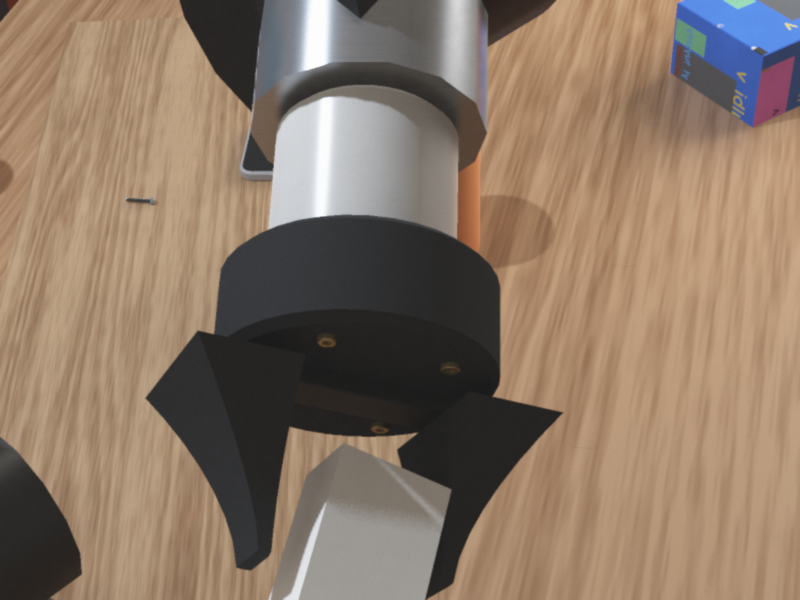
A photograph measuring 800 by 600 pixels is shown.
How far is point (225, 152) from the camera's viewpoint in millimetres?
1134

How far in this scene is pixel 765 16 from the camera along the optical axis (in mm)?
1133

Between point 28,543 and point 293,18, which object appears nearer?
point 293,18

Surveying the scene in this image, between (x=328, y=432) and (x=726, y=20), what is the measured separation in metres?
0.798

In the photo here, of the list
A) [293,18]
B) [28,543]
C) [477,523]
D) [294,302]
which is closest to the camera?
[294,302]

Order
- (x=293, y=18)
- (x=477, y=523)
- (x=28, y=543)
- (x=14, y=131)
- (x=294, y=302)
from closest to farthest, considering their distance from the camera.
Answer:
1. (x=294, y=302)
2. (x=293, y=18)
3. (x=28, y=543)
4. (x=477, y=523)
5. (x=14, y=131)

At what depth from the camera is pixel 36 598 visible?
679 mm

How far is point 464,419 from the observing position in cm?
37.9

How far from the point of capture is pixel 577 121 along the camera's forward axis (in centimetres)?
115.0

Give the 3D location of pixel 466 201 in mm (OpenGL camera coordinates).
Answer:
(44, 65, -989)

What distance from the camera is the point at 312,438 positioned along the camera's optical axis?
90.8cm

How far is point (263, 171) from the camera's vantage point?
1.100 m

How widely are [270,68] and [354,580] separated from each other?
14.8cm

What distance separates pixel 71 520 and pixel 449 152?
0.525 meters

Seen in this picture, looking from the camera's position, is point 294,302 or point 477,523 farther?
point 477,523

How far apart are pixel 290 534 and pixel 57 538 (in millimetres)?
323

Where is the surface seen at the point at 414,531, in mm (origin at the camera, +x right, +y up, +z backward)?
(4, -57, -367)

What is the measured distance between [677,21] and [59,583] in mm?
697

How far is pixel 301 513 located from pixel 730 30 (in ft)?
2.730

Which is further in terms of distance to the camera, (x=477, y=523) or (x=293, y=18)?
(x=477, y=523)

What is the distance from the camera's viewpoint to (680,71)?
3.881 ft

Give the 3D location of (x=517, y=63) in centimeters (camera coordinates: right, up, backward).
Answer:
(9.6, 19.3, -121.4)

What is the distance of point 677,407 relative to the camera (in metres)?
0.918
